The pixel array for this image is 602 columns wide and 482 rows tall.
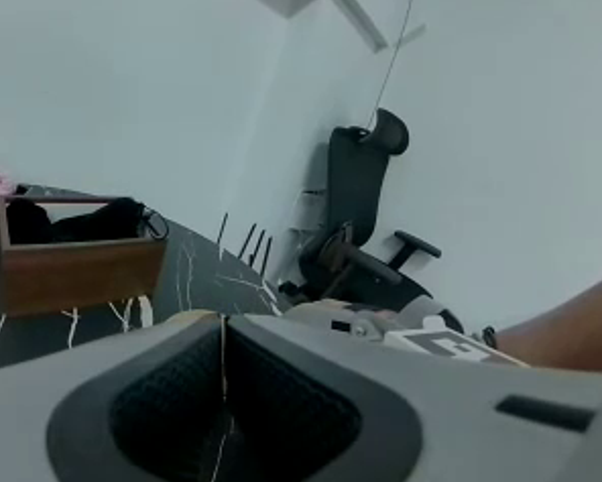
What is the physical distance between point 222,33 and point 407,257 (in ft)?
4.23

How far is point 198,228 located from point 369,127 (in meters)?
0.95

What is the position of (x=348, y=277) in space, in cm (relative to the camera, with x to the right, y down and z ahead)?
(17.4, 13.4, 117.3)

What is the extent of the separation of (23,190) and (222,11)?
663 mm

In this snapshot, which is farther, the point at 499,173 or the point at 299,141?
the point at 499,173

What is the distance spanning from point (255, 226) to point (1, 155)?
0.85 metres

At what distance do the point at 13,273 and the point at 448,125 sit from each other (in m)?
1.60

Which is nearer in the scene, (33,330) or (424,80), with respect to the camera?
(33,330)

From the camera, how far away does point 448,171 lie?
4.631 feet

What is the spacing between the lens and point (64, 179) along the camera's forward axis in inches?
21.05

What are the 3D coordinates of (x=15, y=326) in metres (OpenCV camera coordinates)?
(-0.296, 0.113, 0.246)

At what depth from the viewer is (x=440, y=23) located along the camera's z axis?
124.7 centimetres

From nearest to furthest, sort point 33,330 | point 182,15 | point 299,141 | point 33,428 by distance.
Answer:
1. point 33,428
2. point 33,330
3. point 182,15
4. point 299,141

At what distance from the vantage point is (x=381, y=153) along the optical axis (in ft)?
4.71

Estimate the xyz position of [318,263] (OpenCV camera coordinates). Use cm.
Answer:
(7.3, 9.4, 133.9)

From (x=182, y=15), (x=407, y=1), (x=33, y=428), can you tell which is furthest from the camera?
(x=407, y=1)

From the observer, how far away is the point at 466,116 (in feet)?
4.35

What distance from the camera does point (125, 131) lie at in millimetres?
603

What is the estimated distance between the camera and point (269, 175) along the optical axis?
42.92 inches

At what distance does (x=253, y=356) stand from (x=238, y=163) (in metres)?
1.02

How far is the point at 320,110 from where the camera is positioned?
1156 millimetres

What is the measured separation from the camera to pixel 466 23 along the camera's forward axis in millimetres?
1212

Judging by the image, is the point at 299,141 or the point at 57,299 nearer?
the point at 57,299
